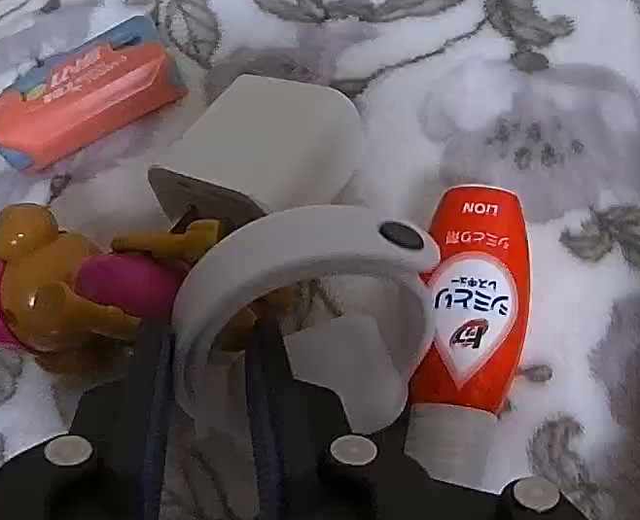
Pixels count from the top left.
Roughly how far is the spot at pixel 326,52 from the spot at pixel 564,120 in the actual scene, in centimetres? About 8.1 centimetres.
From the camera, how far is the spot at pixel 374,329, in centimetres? About 13.2 centimetres.
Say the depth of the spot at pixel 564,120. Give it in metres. About 0.163 metres.
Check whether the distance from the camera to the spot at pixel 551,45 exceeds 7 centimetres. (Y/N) Y.
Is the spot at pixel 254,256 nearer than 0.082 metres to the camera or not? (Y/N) N.
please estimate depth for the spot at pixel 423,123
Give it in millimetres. About 172 millimetres.
